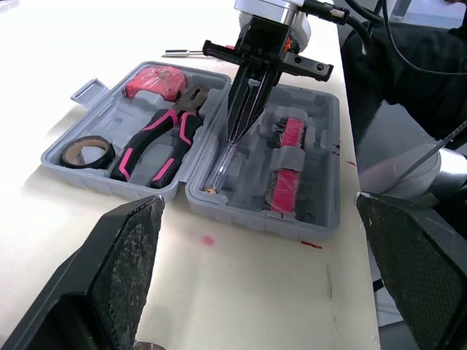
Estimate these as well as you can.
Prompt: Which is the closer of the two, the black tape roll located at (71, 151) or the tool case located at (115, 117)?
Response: the black tape roll

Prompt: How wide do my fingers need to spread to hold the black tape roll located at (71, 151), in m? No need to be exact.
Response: around 0.05 m

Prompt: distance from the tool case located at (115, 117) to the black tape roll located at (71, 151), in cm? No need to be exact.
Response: around 6 cm

